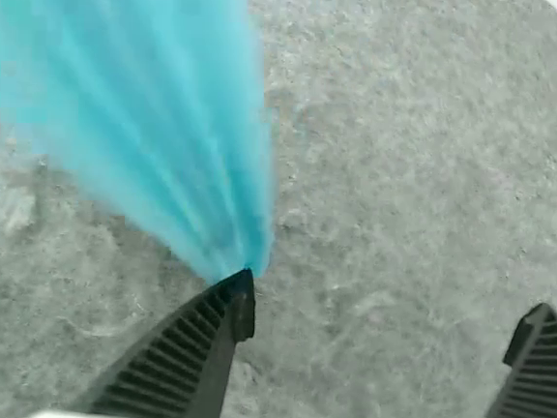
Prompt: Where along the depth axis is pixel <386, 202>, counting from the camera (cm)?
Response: 26 cm

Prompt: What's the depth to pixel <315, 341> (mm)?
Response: 222 mm

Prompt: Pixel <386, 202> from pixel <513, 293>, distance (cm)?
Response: 9 cm

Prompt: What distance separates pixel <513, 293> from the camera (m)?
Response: 0.25 m

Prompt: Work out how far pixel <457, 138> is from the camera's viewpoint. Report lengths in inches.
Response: 11 in

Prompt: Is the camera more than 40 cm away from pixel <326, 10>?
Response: no

